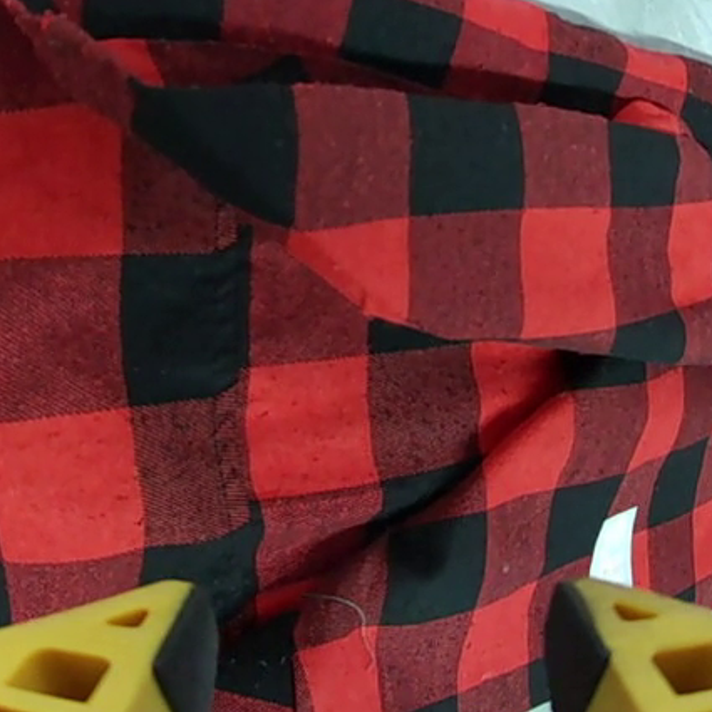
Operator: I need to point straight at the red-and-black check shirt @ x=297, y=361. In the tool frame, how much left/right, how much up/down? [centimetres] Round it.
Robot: left: 3 and down: 3
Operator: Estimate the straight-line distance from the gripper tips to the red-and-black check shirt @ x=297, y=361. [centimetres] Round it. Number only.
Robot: 11
